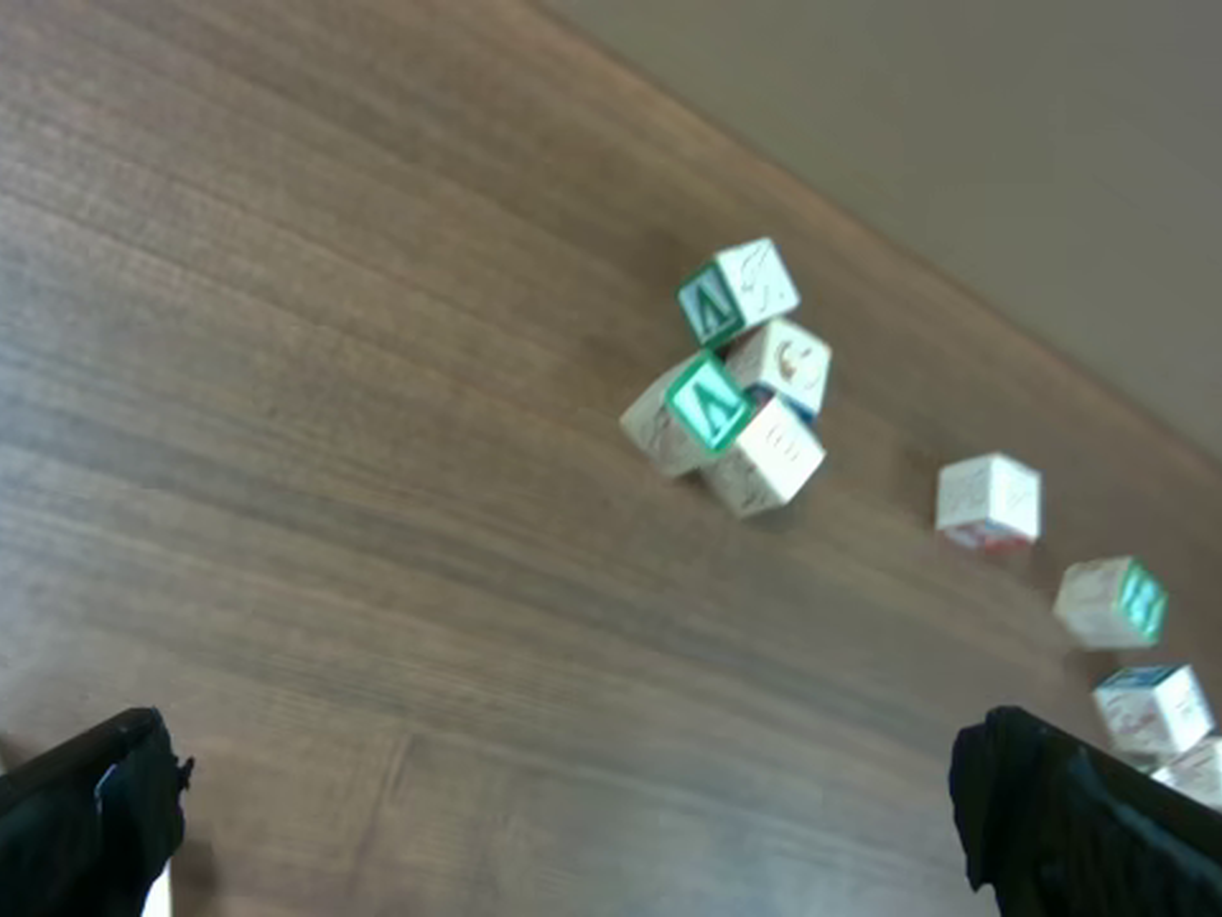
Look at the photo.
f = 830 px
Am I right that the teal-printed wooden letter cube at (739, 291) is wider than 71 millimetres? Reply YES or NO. NO
